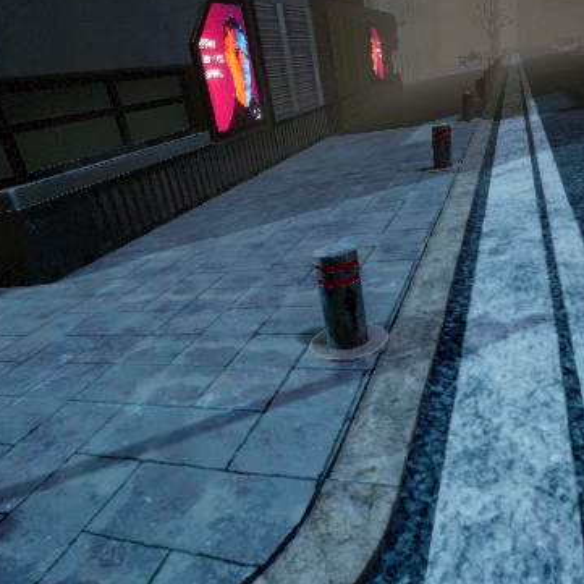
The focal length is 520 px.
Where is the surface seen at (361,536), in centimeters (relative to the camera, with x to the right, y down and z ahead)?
(23, 83, 168)

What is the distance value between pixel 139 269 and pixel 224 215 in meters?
2.05

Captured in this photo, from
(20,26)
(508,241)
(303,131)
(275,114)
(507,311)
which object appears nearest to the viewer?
(507,311)

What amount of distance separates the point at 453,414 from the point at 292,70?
37.1ft

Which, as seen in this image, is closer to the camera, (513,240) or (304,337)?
(304,337)

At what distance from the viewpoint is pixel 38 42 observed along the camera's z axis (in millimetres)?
5659

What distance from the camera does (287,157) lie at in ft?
38.4

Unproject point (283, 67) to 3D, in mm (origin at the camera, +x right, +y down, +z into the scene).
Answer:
(-199, -4809, 11732)

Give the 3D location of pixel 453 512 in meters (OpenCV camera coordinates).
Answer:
(0.57, 0.78, 1.78)

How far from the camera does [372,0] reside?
1578 inches

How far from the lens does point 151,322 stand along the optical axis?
3866mm

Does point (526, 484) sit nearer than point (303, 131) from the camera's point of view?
Yes

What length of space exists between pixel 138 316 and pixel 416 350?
89.3 inches

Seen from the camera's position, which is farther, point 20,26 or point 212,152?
point 212,152

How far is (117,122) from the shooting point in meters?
7.23

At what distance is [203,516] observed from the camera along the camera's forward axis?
1.86 meters

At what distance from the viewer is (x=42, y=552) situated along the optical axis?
182 cm

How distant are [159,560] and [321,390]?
1125mm

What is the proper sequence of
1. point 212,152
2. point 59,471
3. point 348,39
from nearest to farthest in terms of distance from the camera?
point 59,471 < point 212,152 < point 348,39

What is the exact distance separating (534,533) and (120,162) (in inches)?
252

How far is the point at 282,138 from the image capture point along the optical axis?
11.5 meters

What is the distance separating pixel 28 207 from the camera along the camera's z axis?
17.4 ft

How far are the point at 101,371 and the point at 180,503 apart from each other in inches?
60.3
